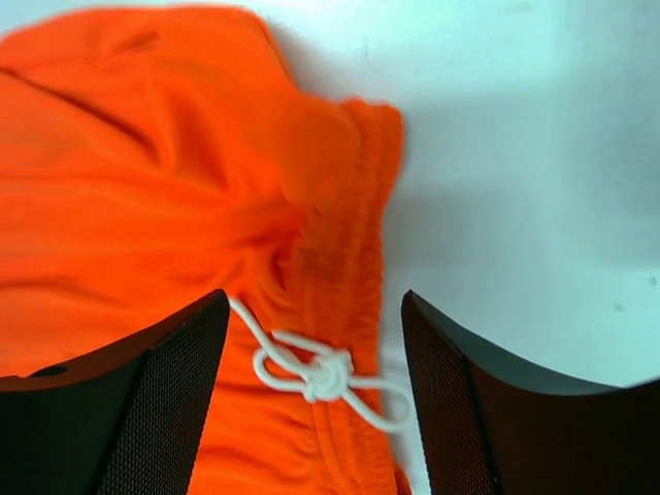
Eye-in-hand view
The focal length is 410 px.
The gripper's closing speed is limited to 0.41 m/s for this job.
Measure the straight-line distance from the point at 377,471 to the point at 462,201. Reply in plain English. The straight-line distance between the point at 377,471 and the point at 462,201 is 19 centimetres.
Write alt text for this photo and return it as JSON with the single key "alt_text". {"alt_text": "Crumpled orange fabric on a light surface, seen between two black gripper fingers"}
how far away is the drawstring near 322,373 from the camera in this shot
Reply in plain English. From where the picture was taken, the drawstring near 322,373 is about 24 centimetres away.
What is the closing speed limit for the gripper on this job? The gripper's closing speed limit is 0.41 m/s.
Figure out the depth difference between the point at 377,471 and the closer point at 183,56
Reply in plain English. With the point at 183,56 set to zero depth, the point at 377,471 sits at 10 centimetres.
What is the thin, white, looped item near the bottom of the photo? A tied drawstring
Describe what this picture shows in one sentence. A close-up of a bright orange garment with a knotted white cord lying on a pale surface, with two black gripper fingers at the bottom of the view.
